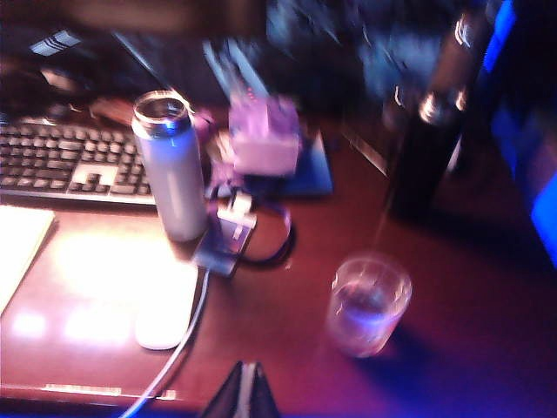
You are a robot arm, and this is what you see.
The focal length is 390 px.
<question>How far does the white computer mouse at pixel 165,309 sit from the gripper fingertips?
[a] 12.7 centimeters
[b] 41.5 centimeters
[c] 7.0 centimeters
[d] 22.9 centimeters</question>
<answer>b</answer>
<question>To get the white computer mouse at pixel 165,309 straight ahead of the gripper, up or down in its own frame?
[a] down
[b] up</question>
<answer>a</answer>
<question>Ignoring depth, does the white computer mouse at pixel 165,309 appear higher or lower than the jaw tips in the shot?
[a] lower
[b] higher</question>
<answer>b</answer>
